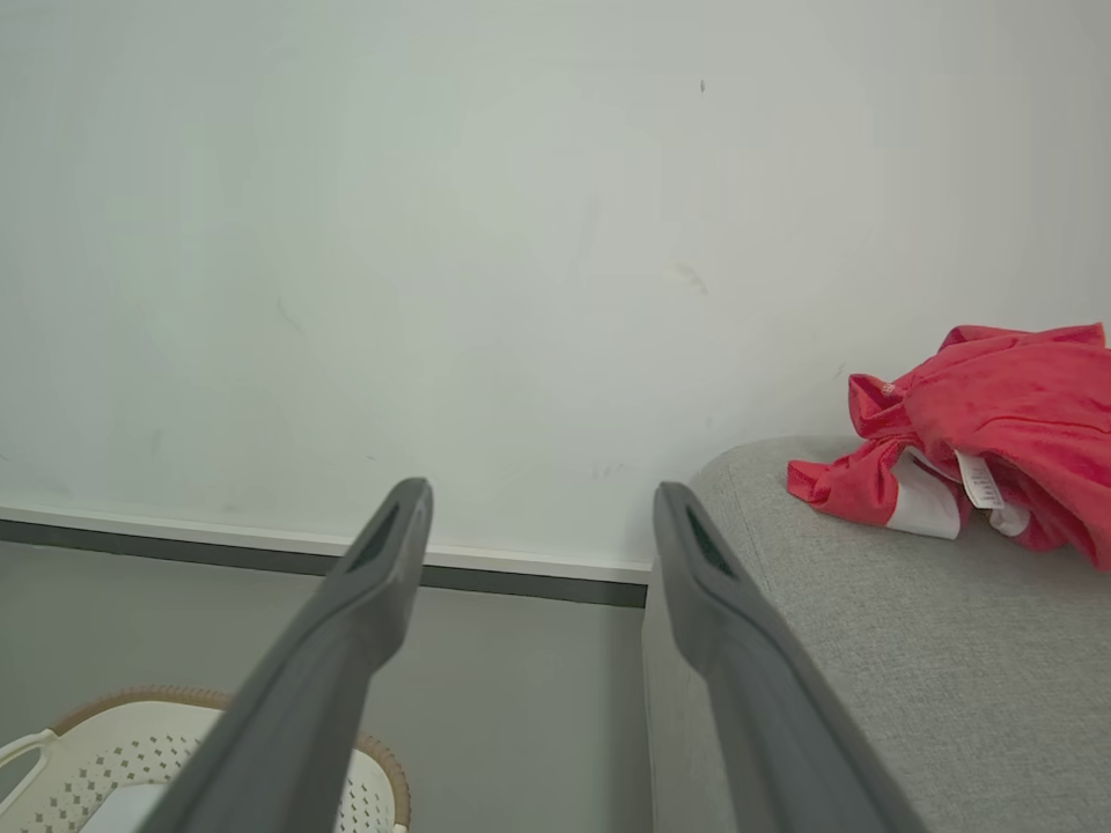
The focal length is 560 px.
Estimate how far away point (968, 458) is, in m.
0.277
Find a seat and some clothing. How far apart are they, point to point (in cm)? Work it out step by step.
Seat: at (966, 682), depth: about 24.7 cm
Clothing: at (1049, 444), depth: about 25.3 cm
Difference across the image: about 11.7 cm
Depth difference = 25.3 - 24.7 = 0.6 cm
Distance = sqrt(difference across the image^2 + depth difference^2) = sqrt(11.7^2 + 0.6^2) = 11.7 cm
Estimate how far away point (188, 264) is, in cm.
59.0
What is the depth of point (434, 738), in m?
0.595
